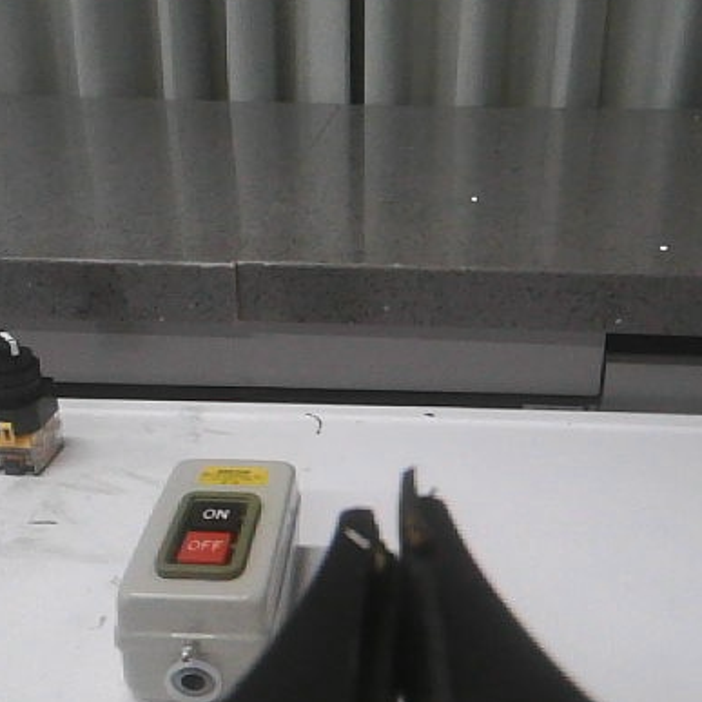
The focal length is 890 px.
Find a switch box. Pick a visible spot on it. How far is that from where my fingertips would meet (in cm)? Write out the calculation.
Where the fingertips would meet: at (402, 574), depth ~ 11.7 cm
Switch box: at (205, 590), depth ~ 32.3 cm
Forward = object depth - fingertip depth = 32.3 - 11.7 = 20.6 cm
Right of the fingertips ~ -6.6 cm
Down from the fingertips ~ 6.2 cm
Total distance = sqrt(forward**2 + right**2 + down**2) = sqrt(20.6**2 + (-6.6)**2 + 6.2**2) = 22.5 cm
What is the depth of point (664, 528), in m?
0.445
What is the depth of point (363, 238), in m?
0.570
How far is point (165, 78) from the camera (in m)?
1.104
